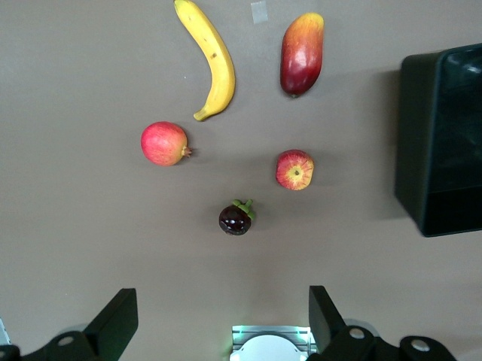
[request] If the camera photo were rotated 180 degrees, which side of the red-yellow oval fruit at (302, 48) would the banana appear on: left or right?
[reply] right
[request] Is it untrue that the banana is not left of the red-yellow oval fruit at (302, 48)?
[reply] yes
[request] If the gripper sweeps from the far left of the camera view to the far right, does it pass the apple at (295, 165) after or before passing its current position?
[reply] after
